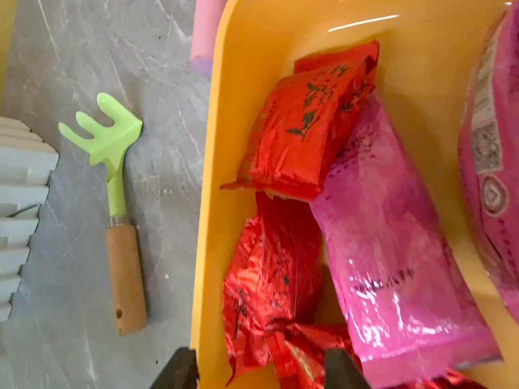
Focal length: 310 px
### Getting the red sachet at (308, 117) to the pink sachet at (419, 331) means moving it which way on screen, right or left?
Right

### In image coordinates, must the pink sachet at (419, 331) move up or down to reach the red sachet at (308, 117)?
Up

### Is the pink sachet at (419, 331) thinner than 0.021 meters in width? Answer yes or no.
No

